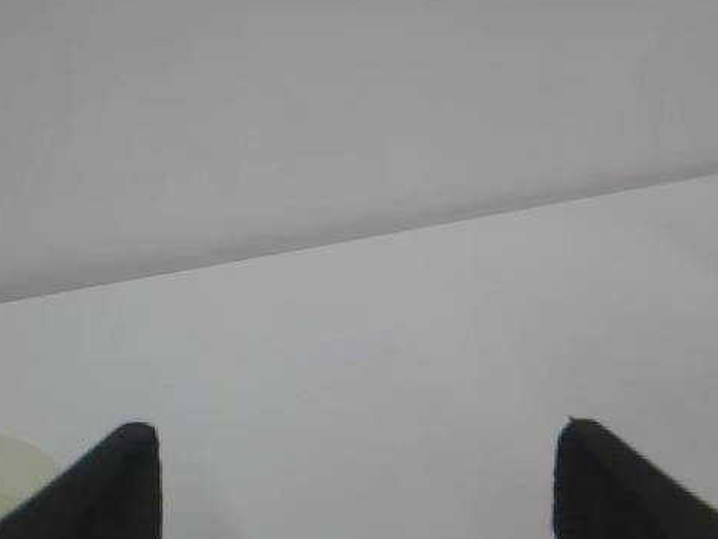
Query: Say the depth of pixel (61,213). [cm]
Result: It's roughly 42.8 cm from the lens.
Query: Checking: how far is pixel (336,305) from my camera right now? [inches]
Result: Depth: 16.8 in.
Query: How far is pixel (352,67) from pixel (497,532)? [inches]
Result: Estimated: 11.3 in.
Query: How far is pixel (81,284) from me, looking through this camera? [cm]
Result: About 45.6 cm.
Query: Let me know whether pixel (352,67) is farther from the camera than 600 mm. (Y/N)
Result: N
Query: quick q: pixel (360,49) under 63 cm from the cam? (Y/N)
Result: Y
